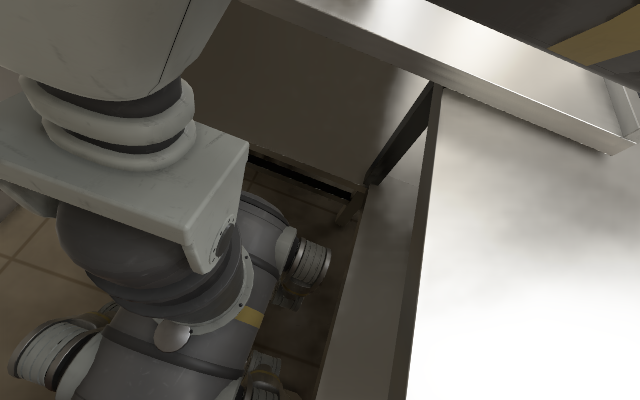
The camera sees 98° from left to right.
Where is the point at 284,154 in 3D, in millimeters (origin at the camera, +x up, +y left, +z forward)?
(156, 121, 949)

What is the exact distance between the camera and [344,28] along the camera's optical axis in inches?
18.77

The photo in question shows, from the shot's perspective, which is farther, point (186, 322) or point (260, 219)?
point (260, 219)

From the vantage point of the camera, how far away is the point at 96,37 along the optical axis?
9.8 cm

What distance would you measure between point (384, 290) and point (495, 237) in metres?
0.451

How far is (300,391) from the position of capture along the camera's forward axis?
98.1 cm

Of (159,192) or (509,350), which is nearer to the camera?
(159,192)

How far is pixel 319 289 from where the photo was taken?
1.150 m

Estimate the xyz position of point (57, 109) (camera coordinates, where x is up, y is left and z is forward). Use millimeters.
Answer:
(47, 136, 144)

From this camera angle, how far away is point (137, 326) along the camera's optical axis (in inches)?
19.39

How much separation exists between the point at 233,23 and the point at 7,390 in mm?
1480

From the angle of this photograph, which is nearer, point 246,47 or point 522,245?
point 522,245

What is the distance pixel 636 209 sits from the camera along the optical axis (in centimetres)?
49.3

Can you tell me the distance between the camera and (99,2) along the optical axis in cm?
8.7

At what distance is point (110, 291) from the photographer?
0.260 meters

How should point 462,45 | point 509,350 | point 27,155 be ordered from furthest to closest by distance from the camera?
point 462,45
point 509,350
point 27,155

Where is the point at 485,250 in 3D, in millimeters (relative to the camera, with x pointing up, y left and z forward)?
(-70, -230, 385)

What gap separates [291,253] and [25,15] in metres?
0.589

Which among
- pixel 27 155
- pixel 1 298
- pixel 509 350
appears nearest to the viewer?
pixel 27 155

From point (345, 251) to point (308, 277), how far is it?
605 mm

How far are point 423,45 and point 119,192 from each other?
1.686 feet

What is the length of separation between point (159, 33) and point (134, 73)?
22mm

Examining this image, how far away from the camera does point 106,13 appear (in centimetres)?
9.1
